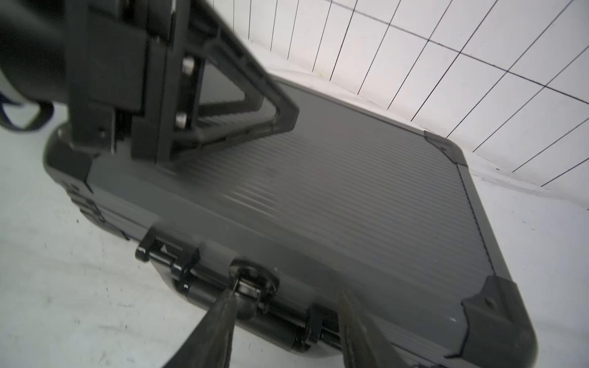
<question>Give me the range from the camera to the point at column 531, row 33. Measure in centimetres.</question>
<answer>31.7 centimetres.</answer>
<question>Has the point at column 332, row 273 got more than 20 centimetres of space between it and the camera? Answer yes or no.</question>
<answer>No.</answer>
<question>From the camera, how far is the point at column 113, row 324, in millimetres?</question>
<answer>Close to 160 millimetres.</answer>
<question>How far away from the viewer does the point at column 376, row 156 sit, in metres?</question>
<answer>I'd say 0.189 metres.</answer>
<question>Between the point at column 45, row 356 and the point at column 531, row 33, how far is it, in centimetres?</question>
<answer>The distance is about 65.9 centimetres.</answer>
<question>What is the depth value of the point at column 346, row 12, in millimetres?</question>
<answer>430 millimetres from the camera.</answer>
